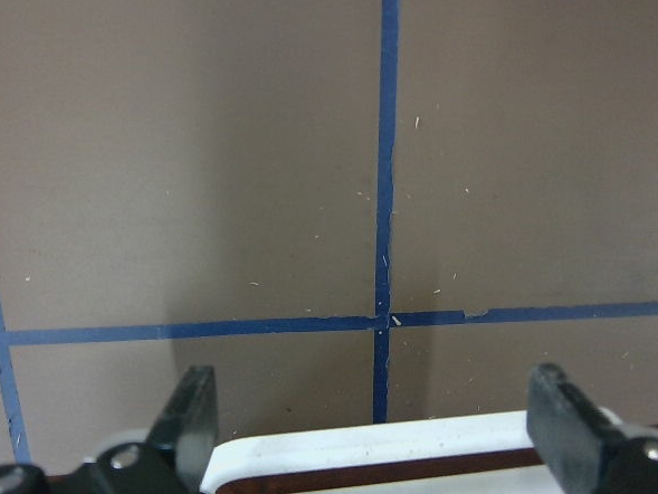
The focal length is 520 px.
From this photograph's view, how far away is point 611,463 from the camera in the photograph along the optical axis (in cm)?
9.5

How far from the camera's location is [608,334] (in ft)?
1.163

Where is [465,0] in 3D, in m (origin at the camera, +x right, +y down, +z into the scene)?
(0.076, -0.138, 0.290)

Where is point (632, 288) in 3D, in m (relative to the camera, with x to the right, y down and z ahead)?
(0.203, 0.028, 0.346)

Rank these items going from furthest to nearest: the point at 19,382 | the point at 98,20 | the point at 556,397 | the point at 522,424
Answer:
the point at 19,382, the point at 98,20, the point at 522,424, the point at 556,397

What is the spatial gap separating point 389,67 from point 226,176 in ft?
0.371

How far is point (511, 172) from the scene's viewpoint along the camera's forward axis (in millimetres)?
319

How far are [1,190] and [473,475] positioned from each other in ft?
0.956

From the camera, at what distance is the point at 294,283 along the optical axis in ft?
1.079

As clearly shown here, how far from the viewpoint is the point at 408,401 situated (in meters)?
0.358

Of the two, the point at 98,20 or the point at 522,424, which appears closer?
the point at 522,424

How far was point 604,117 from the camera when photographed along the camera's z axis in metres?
0.313

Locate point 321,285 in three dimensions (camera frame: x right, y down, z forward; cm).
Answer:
(-0.5, 2.4, 33.1)

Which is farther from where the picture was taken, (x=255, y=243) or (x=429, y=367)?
(x=429, y=367)

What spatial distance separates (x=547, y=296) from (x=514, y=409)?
8.6cm

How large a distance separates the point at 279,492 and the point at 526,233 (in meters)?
0.217

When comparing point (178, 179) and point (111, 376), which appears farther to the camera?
point (111, 376)

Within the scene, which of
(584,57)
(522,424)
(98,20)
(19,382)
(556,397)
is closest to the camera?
(556,397)

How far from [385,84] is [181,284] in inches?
6.77

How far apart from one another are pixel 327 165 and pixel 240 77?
70mm

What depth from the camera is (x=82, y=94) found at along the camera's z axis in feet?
0.951

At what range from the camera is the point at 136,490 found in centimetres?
8.7

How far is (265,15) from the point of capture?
285 mm
